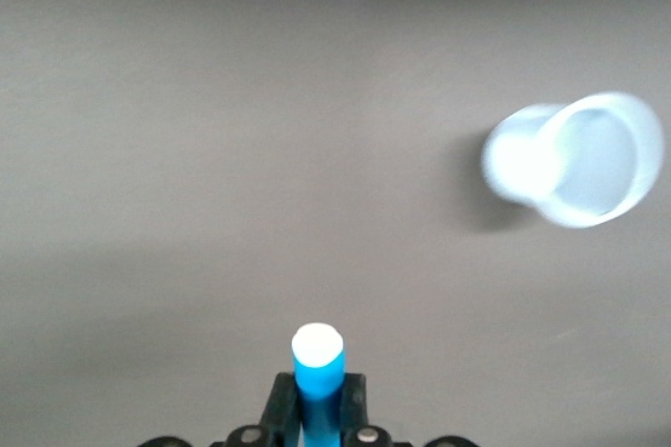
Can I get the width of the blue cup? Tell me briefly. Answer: I'd put it at 8.9 centimetres.
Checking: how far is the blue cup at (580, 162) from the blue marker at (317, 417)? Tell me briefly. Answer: It comes to 34.4 centimetres.
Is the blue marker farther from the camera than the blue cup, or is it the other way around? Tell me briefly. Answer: That's the blue cup.
